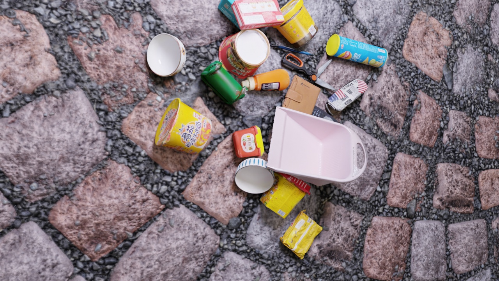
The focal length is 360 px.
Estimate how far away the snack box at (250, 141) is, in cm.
106.2
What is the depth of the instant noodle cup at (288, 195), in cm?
108.4
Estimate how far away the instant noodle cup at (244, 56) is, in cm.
105.0
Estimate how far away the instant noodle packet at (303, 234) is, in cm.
113.4
